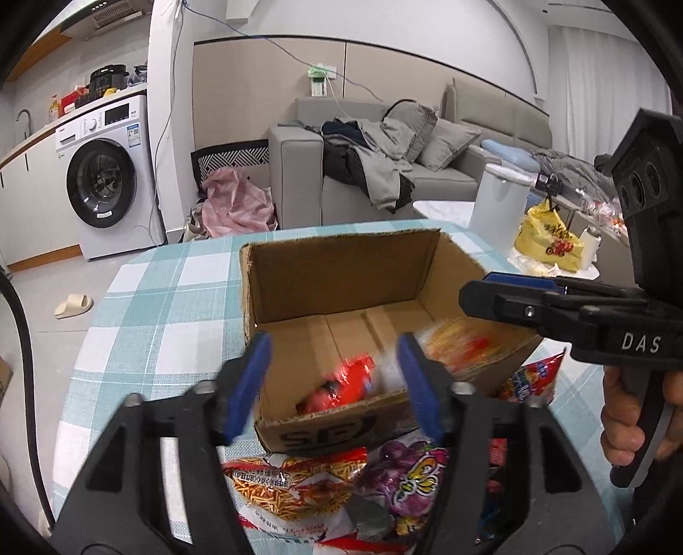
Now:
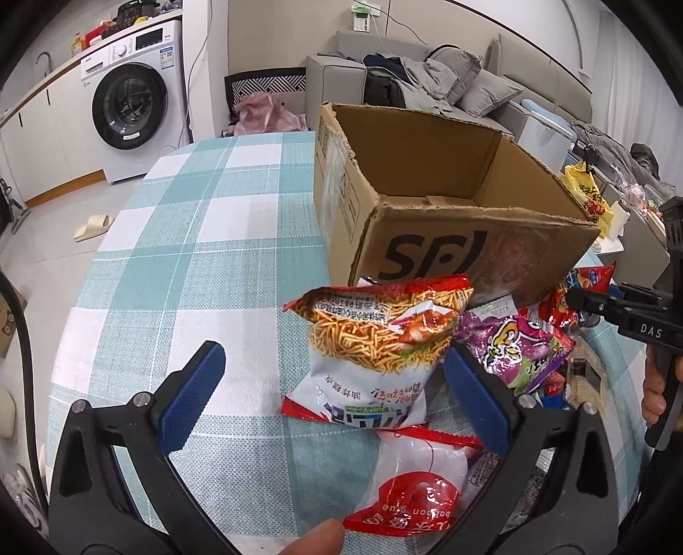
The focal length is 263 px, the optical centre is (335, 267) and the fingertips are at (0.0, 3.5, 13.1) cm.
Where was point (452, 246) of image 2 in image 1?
[342, 428]
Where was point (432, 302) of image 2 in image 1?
[328, 472]
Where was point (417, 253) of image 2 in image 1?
[309, 436]
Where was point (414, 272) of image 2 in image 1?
[314, 441]
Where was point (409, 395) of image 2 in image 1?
[315, 530]
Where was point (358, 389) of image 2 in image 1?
[275, 524]
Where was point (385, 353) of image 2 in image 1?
[285, 511]
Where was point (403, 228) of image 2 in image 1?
[286, 430]
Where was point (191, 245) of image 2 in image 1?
[150, 376]
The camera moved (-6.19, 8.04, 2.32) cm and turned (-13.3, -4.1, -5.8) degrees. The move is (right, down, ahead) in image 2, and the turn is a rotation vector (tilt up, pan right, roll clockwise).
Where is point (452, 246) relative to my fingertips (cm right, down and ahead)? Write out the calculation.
In image 1: (342, 428)
Lens distortion: too large to triangulate
Depth ≈ 14.9 cm
Right of the camera ≈ 7.1 cm
Down from the camera ≈ -1.3 cm
Offset = (right, down, depth) - fingertips = (7.1, -1.3, 14.9) - (0.0, 3.5, 13.1) = (7.1, -4.8, 1.8) cm
Is that point where the fingertips would close? no
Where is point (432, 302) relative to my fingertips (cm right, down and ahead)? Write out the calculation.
In image 1: (328, 472)
Lens distortion: too large to triangulate
Depth ≈ 13.5 cm
Right of the camera ≈ 5.3 cm
Down from the camera ≈ 1.9 cm
Offset = (right, down, depth) - fingertips = (5.3, 1.9, 13.5) - (0.0, 3.5, 13.1) = (5.3, -1.6, 0.4) cm
Is that point where the fingertips would close? no
